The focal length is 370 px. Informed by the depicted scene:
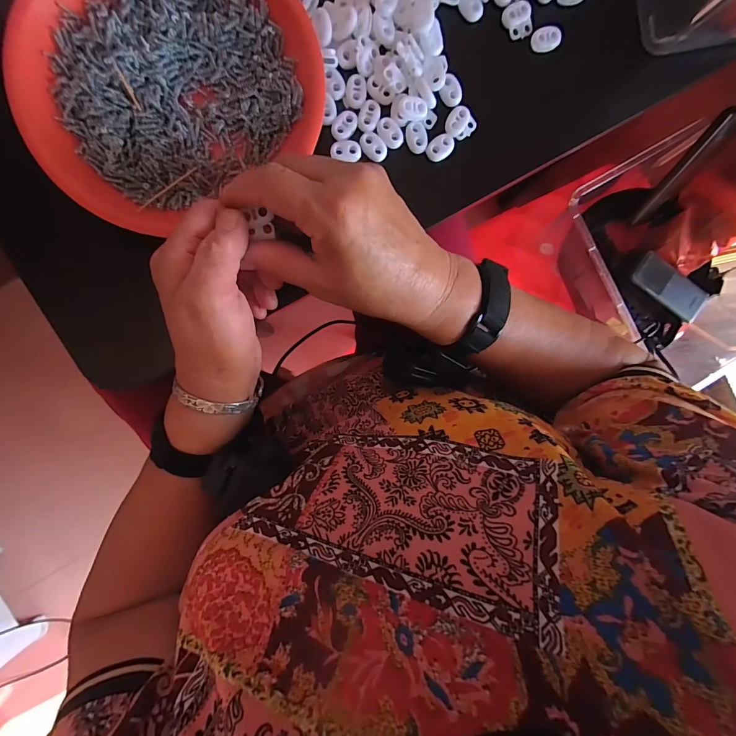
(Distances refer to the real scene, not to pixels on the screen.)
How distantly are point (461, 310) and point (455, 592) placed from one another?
157 mm

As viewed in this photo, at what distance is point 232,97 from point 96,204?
119 mm

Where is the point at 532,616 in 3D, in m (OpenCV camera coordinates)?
(0.063, 0.095, 0.140)

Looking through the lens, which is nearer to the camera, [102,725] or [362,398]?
[102,725]

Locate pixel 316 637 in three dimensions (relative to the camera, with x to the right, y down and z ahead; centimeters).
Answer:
(-2.3, 12.0, 16.4)

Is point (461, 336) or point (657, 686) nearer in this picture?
point (657, 686)

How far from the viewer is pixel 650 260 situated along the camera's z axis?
0.538 metres

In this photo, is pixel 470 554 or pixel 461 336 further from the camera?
pixel 461 336

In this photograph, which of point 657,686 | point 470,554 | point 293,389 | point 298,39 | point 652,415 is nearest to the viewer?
point 657,686

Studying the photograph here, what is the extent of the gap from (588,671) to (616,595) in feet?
0.106

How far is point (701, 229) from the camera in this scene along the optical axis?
0.547 metres

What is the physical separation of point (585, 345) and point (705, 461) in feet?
0.374

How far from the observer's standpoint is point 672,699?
119 millimetres

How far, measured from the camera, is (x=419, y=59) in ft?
0.875

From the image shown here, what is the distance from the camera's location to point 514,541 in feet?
0.549

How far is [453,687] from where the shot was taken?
0.447ft

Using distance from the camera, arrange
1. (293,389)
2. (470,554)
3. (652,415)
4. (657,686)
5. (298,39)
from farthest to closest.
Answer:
1. (293,389)
2. (298,39)
3. (652,415)
4. (470,554)
5. (657,686)

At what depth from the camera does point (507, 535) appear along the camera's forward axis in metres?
0.170

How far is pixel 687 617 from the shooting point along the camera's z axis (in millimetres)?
124

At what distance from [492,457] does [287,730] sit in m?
0.146

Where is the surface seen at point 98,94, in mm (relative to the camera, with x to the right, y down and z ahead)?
(-178, -181, 243)

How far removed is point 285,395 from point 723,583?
34.7 centimetres

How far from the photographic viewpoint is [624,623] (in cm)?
13.7
